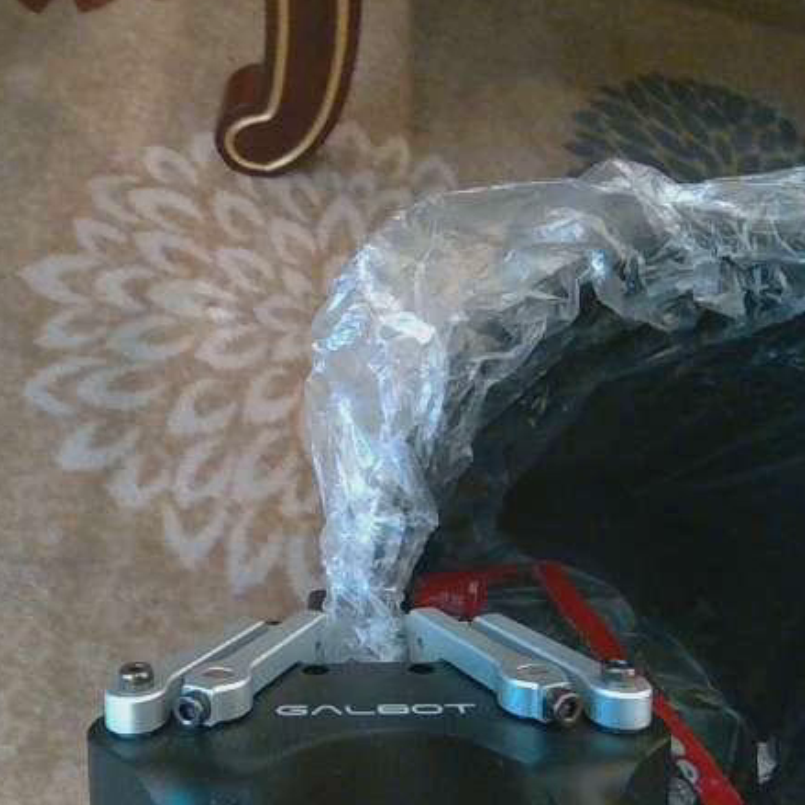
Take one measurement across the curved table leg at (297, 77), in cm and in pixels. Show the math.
Real span: about 8.0 cm
Endpoints: (250, 66), (346, 90)
Span in pixels = sqrt((346 - 250)^2 + (90 - 66)^2) = 99 px
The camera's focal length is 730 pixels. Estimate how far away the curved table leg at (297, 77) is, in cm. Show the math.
Depth = focal length * real span / span in pixels = 730 * 8.0 / 99 = 59.0 cm
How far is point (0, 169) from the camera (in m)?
0.565
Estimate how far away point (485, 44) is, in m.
0.774
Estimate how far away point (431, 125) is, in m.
0.697
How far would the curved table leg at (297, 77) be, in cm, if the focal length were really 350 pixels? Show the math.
Depth = focal length * real span / span in pixels = 350 * 8.0 / 99 = 28.3 cm
